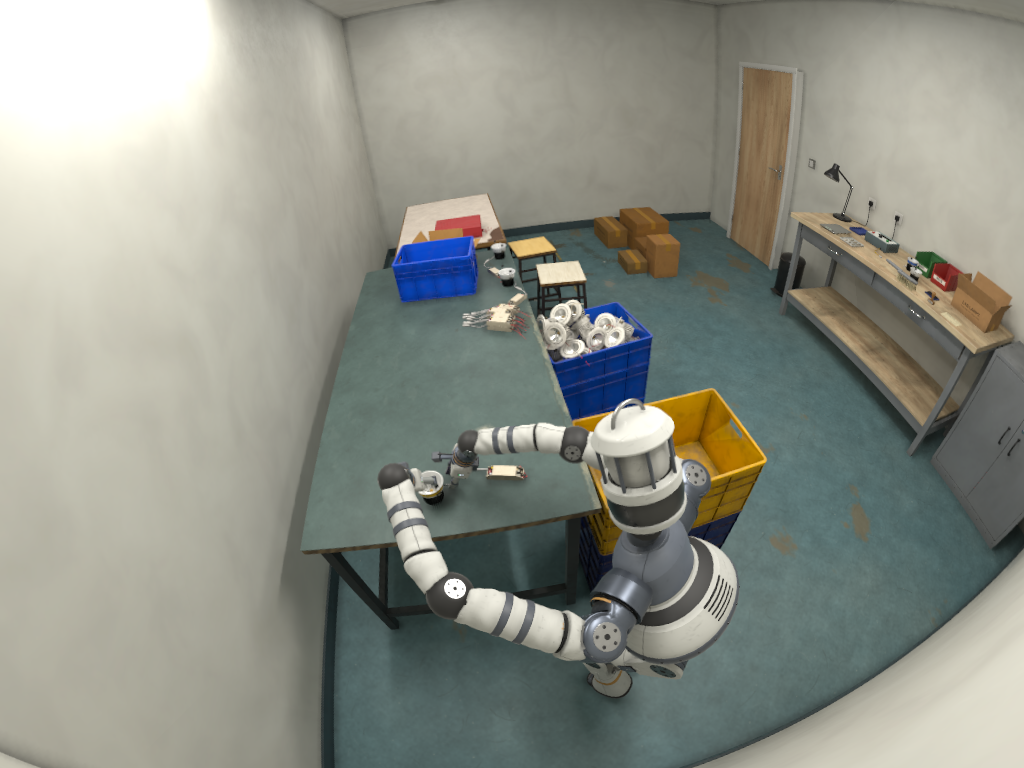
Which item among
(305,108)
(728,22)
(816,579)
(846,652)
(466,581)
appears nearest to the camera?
(466,581)

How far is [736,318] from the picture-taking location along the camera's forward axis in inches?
128.56

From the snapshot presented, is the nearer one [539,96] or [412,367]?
[412,367]

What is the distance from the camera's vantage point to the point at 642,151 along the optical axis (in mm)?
4412

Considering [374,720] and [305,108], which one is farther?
[305,108]

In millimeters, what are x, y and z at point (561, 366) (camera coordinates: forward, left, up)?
(2012, -225, 80)

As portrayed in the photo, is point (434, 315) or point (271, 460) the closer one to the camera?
point (271, 460)

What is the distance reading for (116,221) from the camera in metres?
0.766

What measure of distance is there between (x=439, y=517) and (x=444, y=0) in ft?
14.871

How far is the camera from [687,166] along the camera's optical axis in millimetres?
4566

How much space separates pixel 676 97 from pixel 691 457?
432.9 centimetres

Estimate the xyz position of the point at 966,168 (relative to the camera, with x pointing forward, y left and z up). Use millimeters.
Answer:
(1474, -2849, 1351)

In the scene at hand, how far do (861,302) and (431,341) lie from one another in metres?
3.404

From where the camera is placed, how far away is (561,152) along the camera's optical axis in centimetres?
434.0

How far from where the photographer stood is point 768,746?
0.813 meters

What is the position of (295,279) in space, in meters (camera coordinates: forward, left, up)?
(2.039, 1.105, 0.533)

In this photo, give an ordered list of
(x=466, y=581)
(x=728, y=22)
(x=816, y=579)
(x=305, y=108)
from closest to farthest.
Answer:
(x=466, y=581)
(x=816, y=579)
(x=305, y=108)
(x=728, y=22)

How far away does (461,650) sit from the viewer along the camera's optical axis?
1.616 meters

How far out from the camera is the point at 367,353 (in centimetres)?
191.3

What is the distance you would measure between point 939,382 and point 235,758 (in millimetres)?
4186

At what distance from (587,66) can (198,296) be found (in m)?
4.346

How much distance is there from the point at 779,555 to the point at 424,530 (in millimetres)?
1814

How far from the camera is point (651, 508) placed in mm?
702
